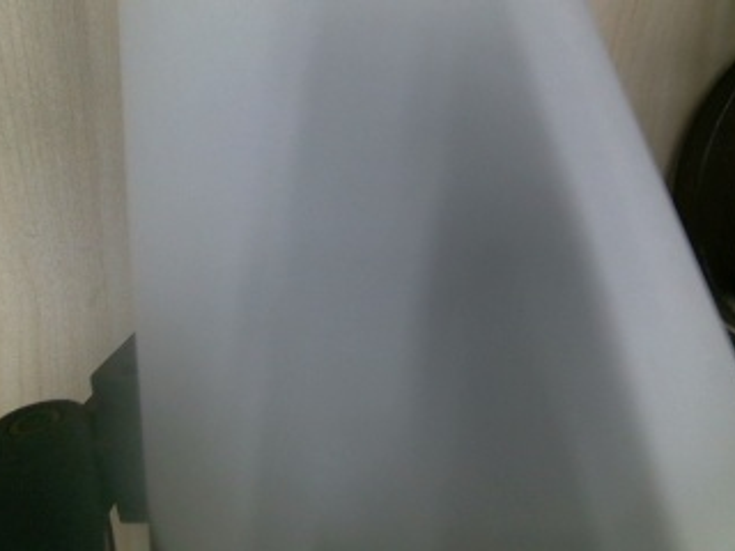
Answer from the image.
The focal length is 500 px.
Input: What's the camera's distance to the spot at pixel (669, 180) (inches)?
Output: 6.3 inches
Input: how far away is the spot at pixel (70, 207) from the spot at pixel (669, 180)
Use inches.
Output: 7.2 inches
Input: what is distance between the spot at pixel (37, 230) and the spot at pixel (76, 173)
Use inches.
Output: 0.8 inches
Input: How much distance separates the camera from the spot at pixel (111, 207) (inches)?
Output: 5.7 inches
Input: Where along the depth axis is the spot at pixel (44, 391), counting from the camera (inches)?
Output: 6.0 inches
Input: dist the spot at pixel (111, 207) to the spot at pixel (44, 391) (inches)?
Output: 2.4 inches
Input: Does the spot at pixel (76, 173) fall at a range of less than 11 inches from the camera?
Output: Yep
Input: Give me the depth of the spot at pixel (37, 230). Use inches.
Output: 5.7 inches
